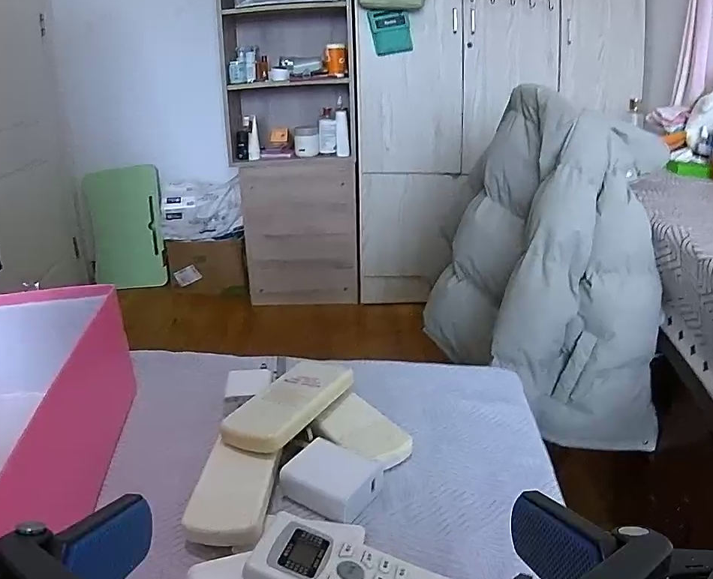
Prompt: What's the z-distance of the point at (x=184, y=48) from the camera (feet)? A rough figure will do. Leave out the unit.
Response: 7

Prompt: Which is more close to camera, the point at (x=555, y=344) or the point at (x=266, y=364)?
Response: point at (x=266, y=364)

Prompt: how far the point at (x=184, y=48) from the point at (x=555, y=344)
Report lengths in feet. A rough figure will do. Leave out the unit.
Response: 6

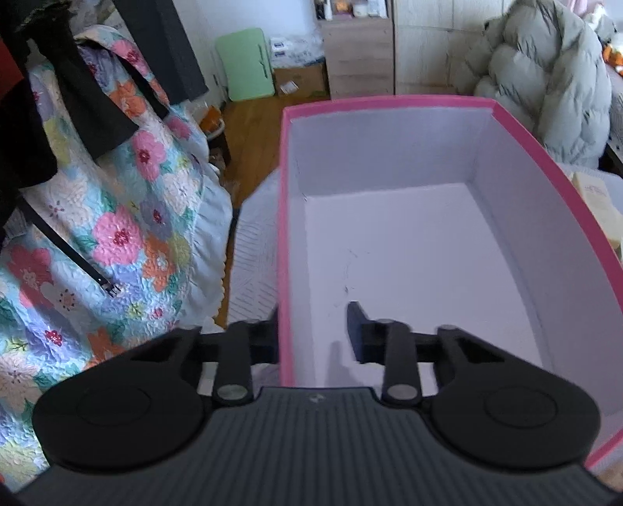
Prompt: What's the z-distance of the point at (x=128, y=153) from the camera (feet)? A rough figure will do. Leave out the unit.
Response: 2

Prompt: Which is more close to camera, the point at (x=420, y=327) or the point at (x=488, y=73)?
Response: point at (x=420, y=327)

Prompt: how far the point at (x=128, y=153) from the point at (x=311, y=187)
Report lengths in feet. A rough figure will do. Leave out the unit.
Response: 2

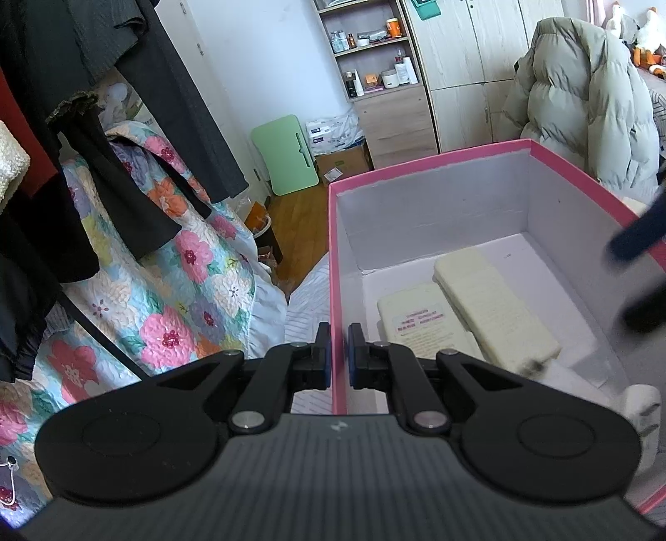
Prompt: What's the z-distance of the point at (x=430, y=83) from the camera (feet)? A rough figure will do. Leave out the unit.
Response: 5

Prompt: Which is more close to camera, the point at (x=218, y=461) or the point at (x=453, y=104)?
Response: point at (x=218, y=461)

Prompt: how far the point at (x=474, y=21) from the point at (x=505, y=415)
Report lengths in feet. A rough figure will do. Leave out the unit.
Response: 7

